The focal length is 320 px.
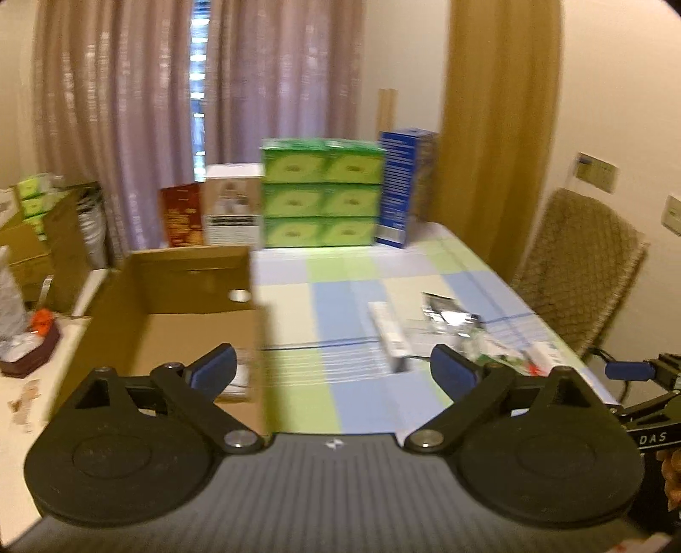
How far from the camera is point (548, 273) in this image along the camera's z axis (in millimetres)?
916

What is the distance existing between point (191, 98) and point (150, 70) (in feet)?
0.945

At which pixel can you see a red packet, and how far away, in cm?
[181,221], 64.7 cm

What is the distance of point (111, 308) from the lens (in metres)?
0.353

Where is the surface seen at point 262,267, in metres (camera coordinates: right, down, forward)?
(-0.154, -0.004, 0.672)

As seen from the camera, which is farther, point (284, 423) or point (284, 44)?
point (284, 44)

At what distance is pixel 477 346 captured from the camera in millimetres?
392

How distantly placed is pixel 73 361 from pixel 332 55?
1.622 meters

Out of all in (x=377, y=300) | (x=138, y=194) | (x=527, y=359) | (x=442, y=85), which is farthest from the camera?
(x=138, y=194)

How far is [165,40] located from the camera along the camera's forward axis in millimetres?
1060

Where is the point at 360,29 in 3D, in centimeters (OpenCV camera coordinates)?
(13.3, -121.0, 126.2)

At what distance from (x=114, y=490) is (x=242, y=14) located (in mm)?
1705

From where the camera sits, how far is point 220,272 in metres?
0.487

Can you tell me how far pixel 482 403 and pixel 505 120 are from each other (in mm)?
1041

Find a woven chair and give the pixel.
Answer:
[583,272]

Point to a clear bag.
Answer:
[240,378]

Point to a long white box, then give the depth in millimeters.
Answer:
(390, 335), 456 millimeters

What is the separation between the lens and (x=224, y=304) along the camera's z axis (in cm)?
52.1

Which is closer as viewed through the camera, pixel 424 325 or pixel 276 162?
pixel 424 325

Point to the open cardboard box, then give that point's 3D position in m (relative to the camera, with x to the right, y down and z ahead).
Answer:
(183, 264), at (-0.240, -0.008, 0.466)

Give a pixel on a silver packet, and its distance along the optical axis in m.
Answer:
(447, 310), 0.551 m

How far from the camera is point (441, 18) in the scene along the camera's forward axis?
2.170 ft

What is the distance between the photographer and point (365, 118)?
1.362 metres
